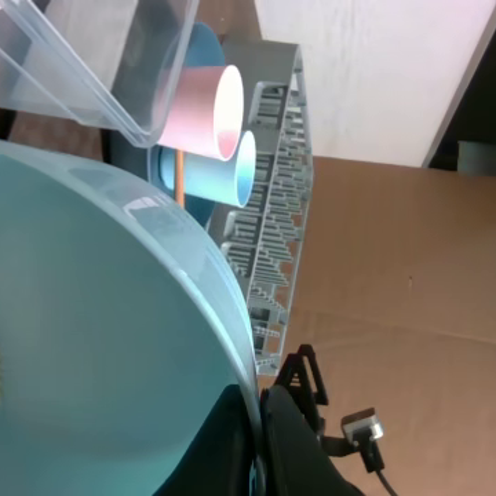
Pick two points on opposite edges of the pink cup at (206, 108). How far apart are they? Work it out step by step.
Actual size: about 6.9 cm
Opposite edges: (195, 154), (217, 67)
Size in the image = sqrt((217 - 195)^2 + (154 - 67)^2) = 90 px
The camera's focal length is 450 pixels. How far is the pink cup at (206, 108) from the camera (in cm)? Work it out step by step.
Depth = focal length * actual size / size in the image = 450 * 6.9 / 90 = 34.5 cm
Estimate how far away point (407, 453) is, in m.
0.988
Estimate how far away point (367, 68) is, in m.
0.808
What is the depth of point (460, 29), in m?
0.687
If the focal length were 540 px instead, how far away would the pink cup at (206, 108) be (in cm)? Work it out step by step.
Depth = focal length * actual size / size in the image = 540 * 6.9 / 90 = 41.4 cm
